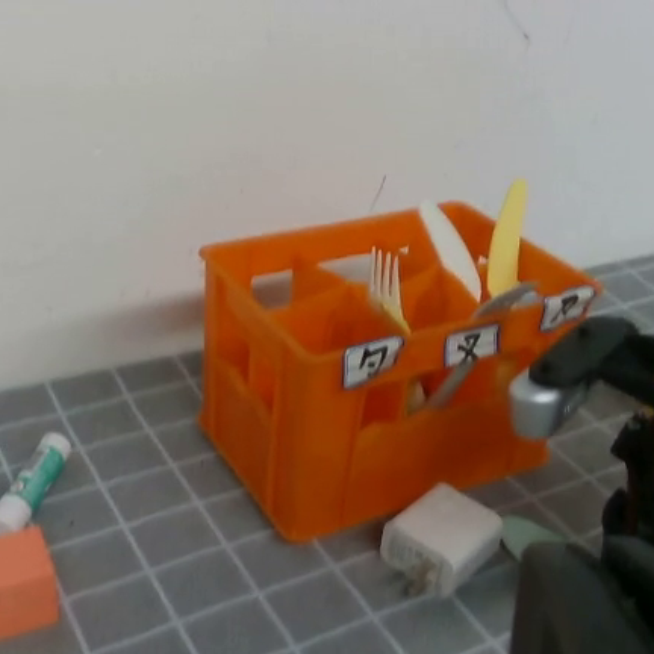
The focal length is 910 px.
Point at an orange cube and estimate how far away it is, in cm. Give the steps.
Pixel: (14, 563)
Edges: (5, 535), (27, 631)
Span in the image = sqrt((27 - 5)^2 + (631 - 535)^2) = 98 px
True span ≈ 5.1 cm
Distance = focal length * true span / span in the image = 910 * 5.1 / 98 = 47.4 cm
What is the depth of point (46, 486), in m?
0.555
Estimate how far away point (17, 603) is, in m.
0.466
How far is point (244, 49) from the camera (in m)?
0.605
